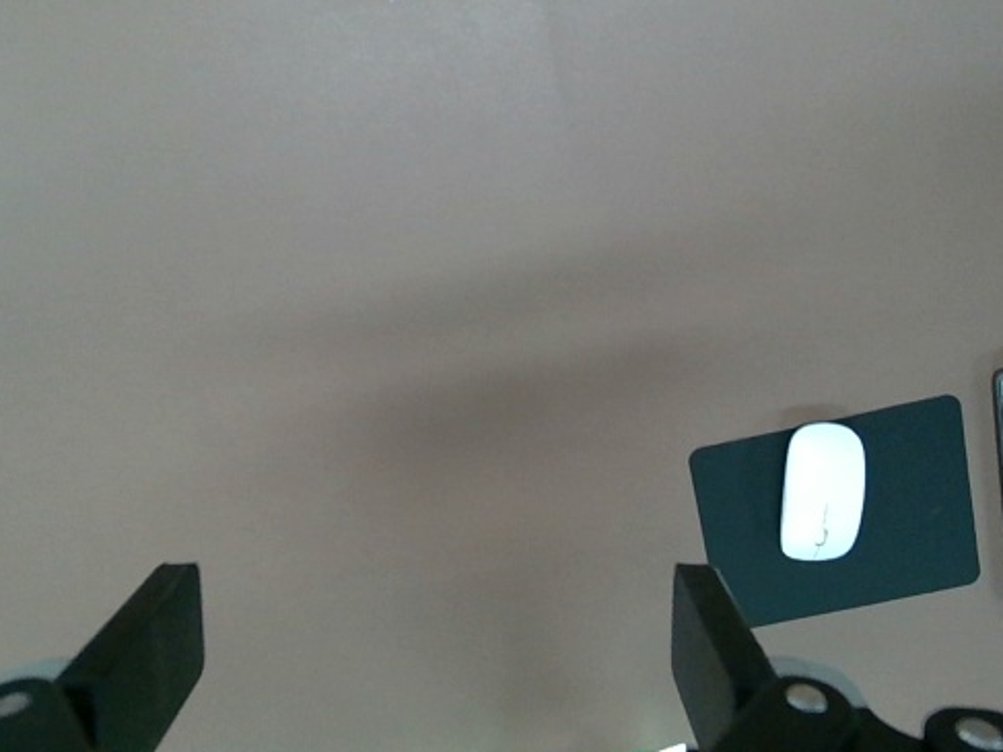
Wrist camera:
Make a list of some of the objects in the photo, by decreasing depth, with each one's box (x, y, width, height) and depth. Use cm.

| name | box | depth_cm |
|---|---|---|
| black mouse pad | [690, 396, 290, 230] | 61.4 |
| white computer mouse | [781, 422, 84, 138] | 58.7 |

